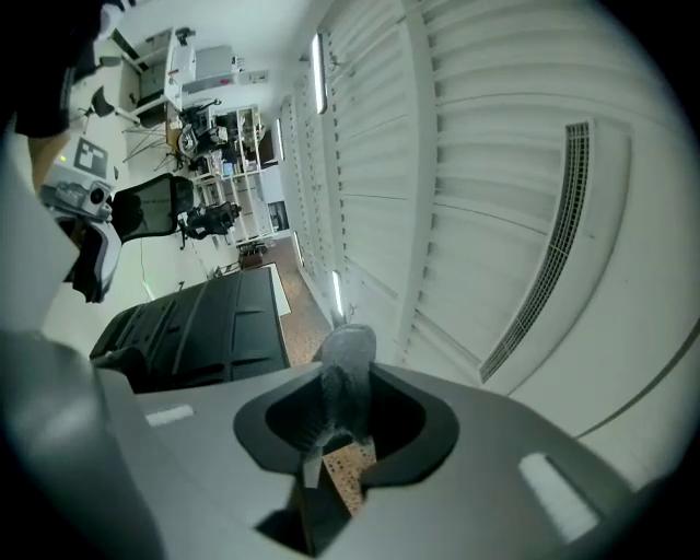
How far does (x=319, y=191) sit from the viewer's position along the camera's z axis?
3281 millimetres

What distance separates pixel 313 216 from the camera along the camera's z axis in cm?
395.9

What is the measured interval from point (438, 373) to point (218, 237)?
232.21 inches

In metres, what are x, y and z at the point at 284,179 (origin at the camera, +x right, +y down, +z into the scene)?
(-2.021, -3.004, 4.397)

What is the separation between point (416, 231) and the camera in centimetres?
121.0

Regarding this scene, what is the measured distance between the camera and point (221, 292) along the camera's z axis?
0.449 meters

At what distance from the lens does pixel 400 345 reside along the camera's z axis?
193.6 centimetres

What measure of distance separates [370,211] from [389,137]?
0.871m

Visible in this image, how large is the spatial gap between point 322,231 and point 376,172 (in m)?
2.385

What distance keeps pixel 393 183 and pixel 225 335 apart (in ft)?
5.643

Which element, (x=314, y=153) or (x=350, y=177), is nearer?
(x=350, y=177)

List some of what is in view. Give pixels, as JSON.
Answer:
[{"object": "cloth", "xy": [343, 377]}]

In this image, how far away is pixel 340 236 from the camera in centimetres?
288.4

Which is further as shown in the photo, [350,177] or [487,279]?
[350,177]

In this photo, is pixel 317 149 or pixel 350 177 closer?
pixel 350 177

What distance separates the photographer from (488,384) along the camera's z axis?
0.742 meters

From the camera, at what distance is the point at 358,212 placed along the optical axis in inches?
87.32

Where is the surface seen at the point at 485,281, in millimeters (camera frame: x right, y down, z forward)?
(906, 22, 940)
